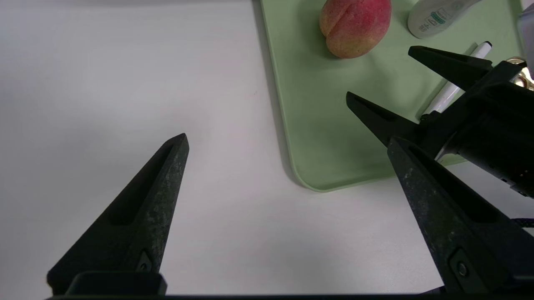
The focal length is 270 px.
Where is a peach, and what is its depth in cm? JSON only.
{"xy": [355, 19], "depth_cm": 25.1}
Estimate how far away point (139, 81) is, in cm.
26.5
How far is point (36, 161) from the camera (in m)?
0.238
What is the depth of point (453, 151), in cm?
21.6
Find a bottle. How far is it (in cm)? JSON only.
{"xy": [434, 13], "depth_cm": 30.3}
